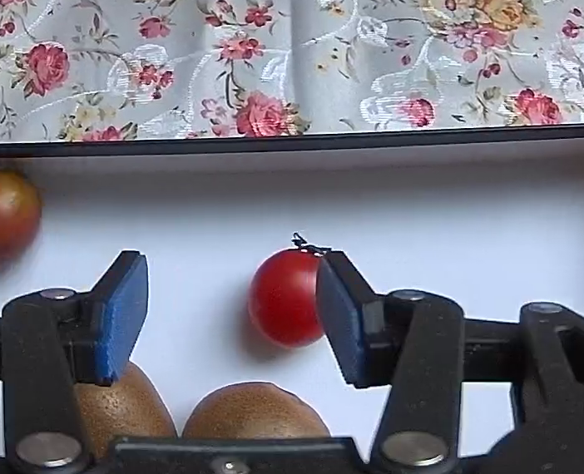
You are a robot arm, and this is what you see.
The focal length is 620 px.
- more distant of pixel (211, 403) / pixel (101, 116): Pixel (101, 116)
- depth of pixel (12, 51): 26.2 cm
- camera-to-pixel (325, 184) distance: 24.5 cm
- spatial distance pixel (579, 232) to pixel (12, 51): 26.9 cm
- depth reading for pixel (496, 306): 24.0 cm
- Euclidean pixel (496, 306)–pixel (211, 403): 11.6 cm
